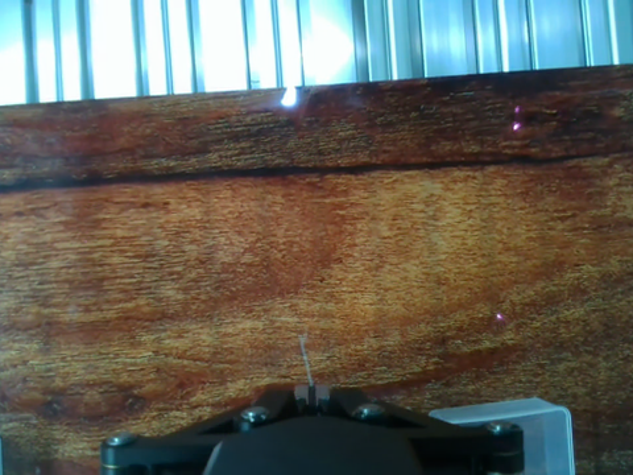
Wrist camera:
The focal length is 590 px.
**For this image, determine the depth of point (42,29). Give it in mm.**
Roughly 438 mm

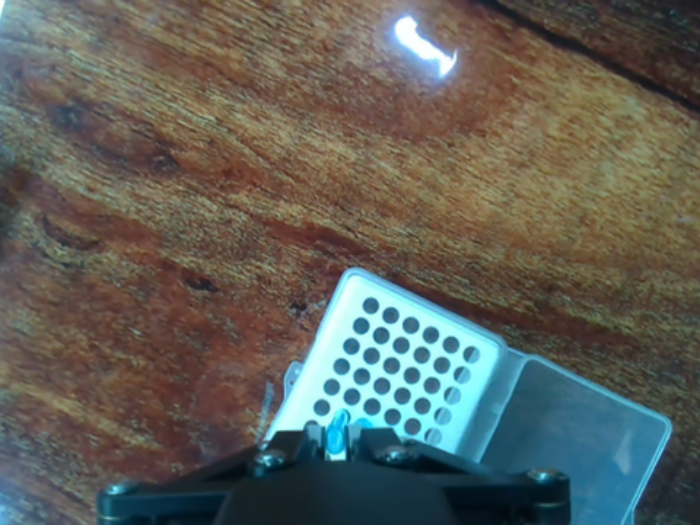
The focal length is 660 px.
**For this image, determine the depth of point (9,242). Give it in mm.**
Roughly 363 mm

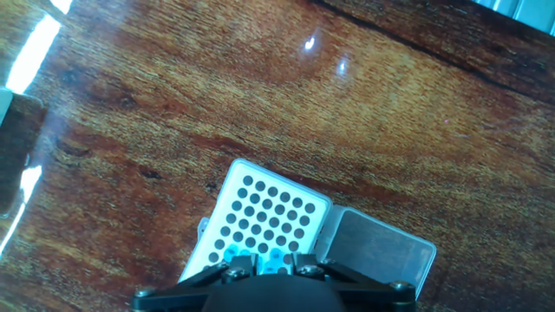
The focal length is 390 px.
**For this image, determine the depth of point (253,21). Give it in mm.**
Roughly 372 mm

